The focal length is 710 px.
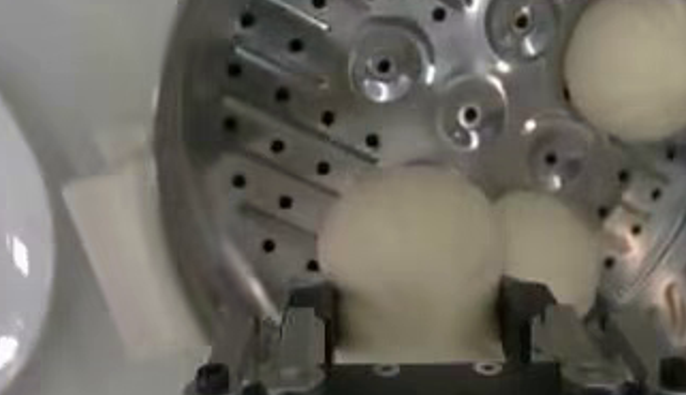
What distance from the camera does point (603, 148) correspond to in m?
0.36

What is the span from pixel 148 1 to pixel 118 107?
7.0 centimetres

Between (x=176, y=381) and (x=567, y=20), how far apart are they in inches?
14.03

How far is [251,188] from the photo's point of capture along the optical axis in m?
0.34

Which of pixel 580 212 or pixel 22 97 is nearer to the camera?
pixel 580 212

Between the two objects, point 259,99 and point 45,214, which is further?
point 45,214

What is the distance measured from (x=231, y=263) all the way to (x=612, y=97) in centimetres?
19.7

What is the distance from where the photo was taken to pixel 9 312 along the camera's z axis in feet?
1.51

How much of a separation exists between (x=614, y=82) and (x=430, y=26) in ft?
0.30

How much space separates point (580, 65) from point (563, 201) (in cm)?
7.3

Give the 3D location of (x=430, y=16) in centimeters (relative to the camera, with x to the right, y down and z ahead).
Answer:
(4.2, -8.7, 32.9)

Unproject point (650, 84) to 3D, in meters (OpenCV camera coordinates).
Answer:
(0.143, -0.052, 0.314)

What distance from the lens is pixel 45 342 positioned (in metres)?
0.49

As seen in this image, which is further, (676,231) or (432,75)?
(676,231)

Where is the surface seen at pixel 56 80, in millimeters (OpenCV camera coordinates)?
(-178, -74, 445)

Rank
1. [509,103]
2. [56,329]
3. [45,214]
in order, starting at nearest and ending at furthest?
[509,103] < [45,214] < [56,329]

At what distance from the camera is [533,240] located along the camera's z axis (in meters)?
0.32

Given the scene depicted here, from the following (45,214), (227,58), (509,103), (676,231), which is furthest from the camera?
(45,214)

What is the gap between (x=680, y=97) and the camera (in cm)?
31.5

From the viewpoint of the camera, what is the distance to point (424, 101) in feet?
1.11

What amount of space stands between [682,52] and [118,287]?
0.26 m

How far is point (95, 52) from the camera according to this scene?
1.459ft

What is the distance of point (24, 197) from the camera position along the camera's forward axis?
1.442ft
